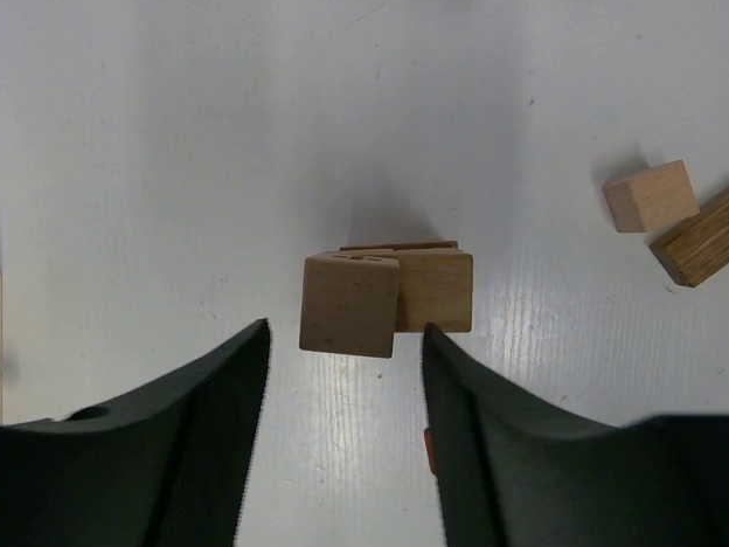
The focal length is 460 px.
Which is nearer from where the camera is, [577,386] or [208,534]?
[208,534]

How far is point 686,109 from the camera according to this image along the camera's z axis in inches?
10.18

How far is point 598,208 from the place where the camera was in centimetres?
26.6

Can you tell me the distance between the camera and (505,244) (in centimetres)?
27.0

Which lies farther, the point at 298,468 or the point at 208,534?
the point at 298,468

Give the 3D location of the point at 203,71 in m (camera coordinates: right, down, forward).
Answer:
(-0.095, -0.119, 0.269)

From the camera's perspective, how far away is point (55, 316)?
0.287m

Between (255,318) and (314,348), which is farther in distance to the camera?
(255,318)

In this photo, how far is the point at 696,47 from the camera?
0.255m

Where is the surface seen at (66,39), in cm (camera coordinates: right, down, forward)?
(-17.9, -14.0, 27.0)

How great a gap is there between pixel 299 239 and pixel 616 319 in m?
0.195

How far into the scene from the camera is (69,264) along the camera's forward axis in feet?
0.930

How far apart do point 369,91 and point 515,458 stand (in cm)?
24.4

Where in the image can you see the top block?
(351, 302)

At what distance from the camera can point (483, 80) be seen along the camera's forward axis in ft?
0.860

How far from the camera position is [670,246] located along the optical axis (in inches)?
9.98

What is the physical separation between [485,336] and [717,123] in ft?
0.584

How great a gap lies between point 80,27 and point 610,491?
341mm
